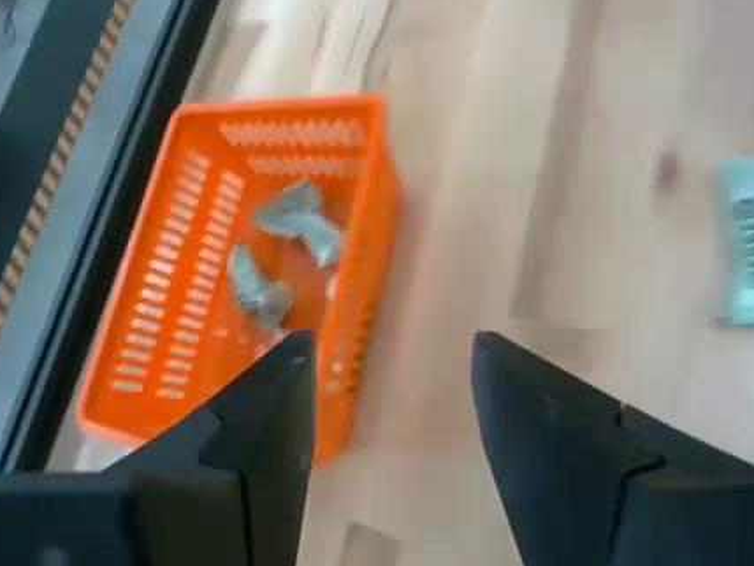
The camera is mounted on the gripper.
To face the bin at [287, 111] head-on, the arm should shift in its camera frame up.
Only counting the approach direction, the bin at [287, 111] is forward of the fingertip plane by 6.0 inches.
The TCP must translate sideways to align with the bin at [287, 111], by 1.4 inches left.
